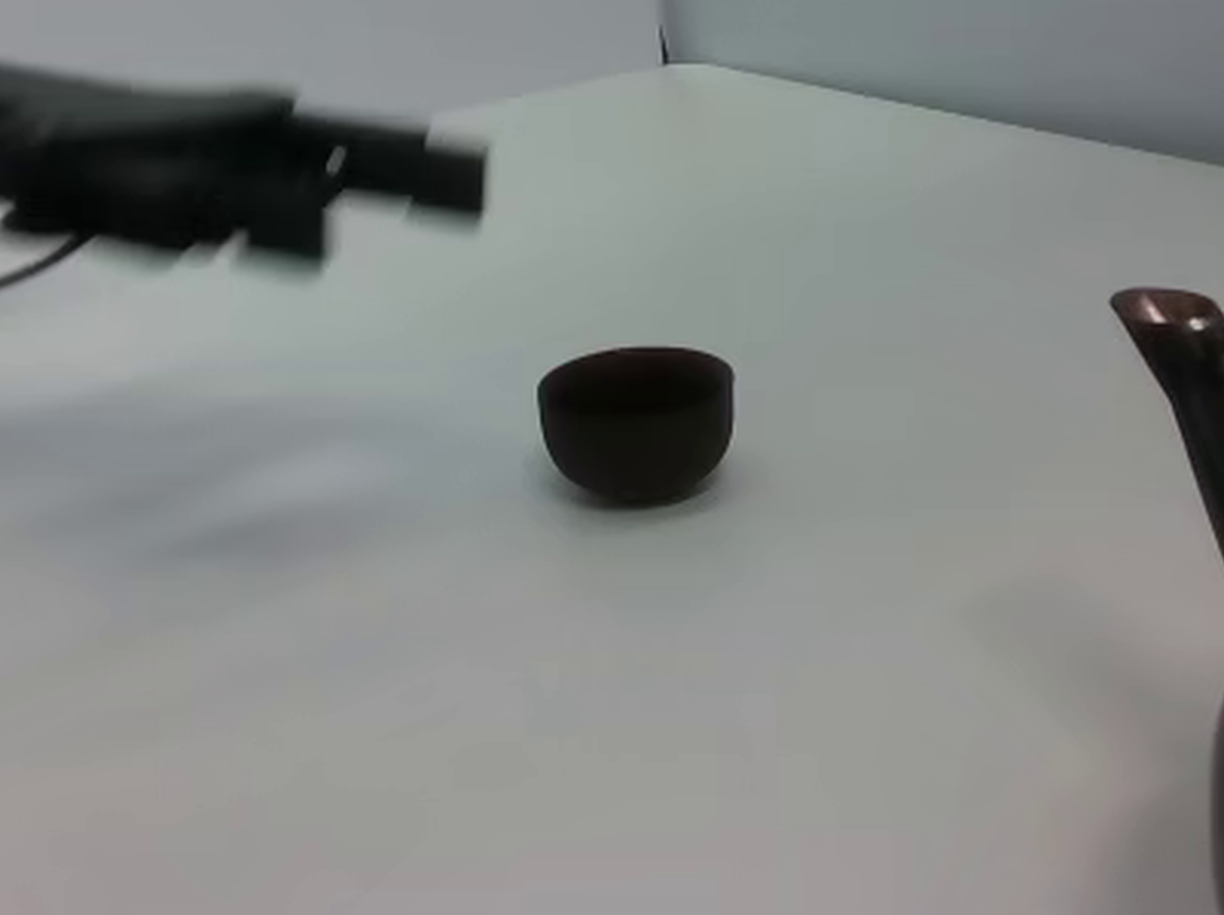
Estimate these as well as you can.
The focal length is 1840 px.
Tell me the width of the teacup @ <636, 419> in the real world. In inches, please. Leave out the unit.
1.9
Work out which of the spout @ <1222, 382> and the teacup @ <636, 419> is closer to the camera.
spout
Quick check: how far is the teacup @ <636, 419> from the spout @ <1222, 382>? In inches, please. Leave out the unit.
7.3
